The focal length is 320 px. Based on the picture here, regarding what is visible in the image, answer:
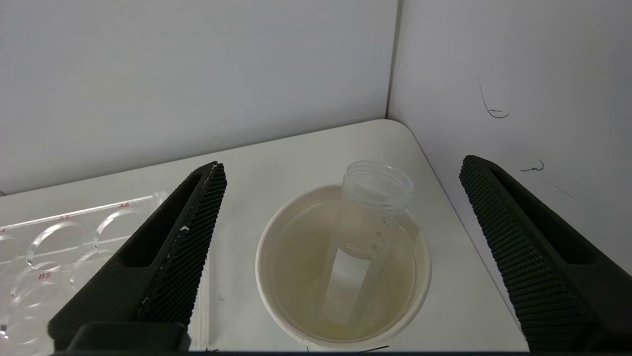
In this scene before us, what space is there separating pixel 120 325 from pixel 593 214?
0.168 meters

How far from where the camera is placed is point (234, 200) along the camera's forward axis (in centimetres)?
27.7

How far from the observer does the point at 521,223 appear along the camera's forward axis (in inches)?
3.49

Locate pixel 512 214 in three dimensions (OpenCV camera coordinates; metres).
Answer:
(0.056, 0.009, 0.092)

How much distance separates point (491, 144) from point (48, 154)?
36.4cm

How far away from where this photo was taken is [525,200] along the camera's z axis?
0.319 ft

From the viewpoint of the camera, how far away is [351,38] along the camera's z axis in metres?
0.267

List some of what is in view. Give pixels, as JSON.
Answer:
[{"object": "empty clear tube", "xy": [368, 232]}]

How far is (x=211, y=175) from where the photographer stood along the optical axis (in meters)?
0.115

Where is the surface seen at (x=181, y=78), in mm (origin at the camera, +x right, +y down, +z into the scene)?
(-113, -85, 264)

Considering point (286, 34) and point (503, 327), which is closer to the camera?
point (503, 327)

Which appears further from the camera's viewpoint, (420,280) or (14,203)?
(14,203)

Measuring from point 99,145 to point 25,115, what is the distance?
2.13 inches

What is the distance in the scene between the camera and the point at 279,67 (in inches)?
10.84

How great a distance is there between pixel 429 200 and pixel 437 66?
10.3 cm

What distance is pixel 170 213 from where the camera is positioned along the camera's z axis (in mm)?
97

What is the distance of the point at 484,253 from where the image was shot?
8.86 inches

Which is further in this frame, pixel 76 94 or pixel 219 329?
pixel 76 94
